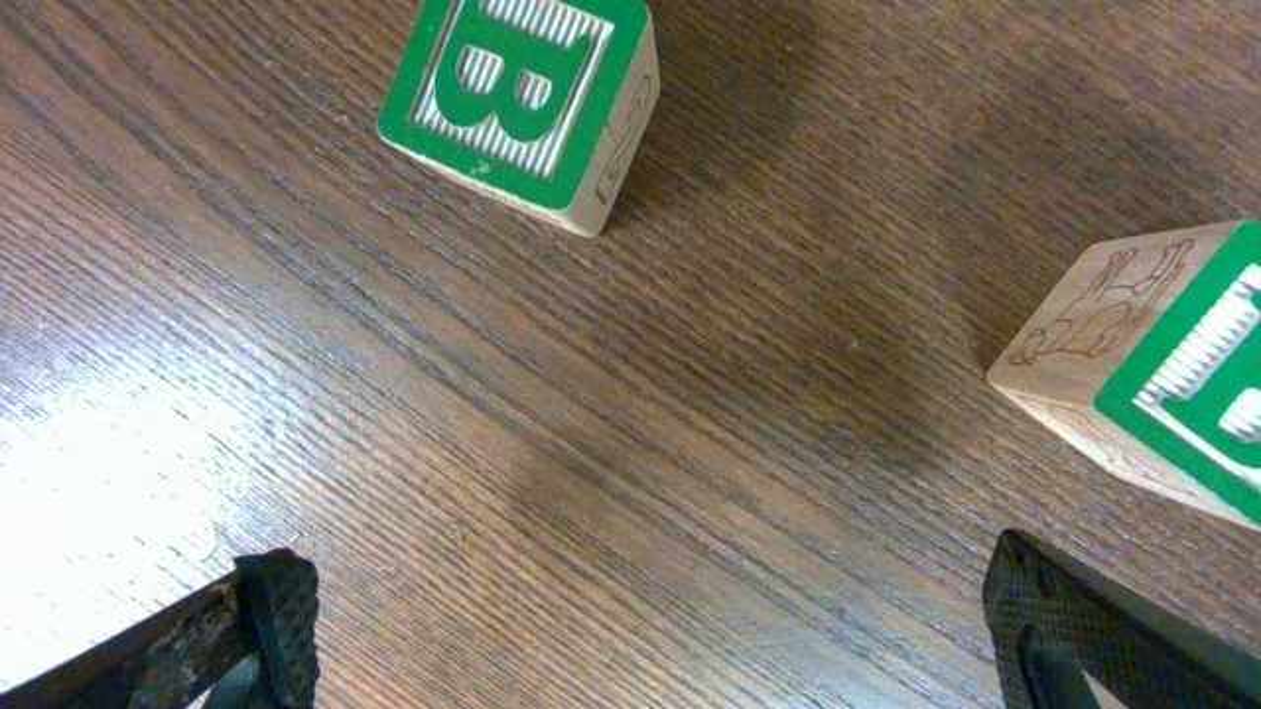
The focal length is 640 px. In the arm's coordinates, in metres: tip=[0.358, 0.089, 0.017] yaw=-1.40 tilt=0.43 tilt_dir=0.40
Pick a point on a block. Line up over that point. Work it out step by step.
Block: pixel (527, 85)
Spot straight below the gripper: (641, 531)
Offset right in the picture ≈ -0.013 m
Offset up in the picture ≈ 0.070 m
Picture right, in the arm's axes = (cos(yaw), sin(yaw)) = (cos(-1.40), sin(-1.40)) = (0.170, -0.985)
Picture up, in the arm's axes = (-sin(yaw), cos(yaw)) = (0.985, 0.170)
Move = offset right · picture right + offset up · picture up = -0.013 · (0.170, -0.985) + 0.070 · (0.985, 0.170) = (0.067, 0.025) m
Goal = tip + move = (0.358, 0.089) + (0.067, 0.025) = (0.425, 0.114) m
Length of the move = √(0.067² + 0.025²) = 0.072 m
Lined up before the move (within 0.02 m)? 0.072 ≥ 0.02, so no
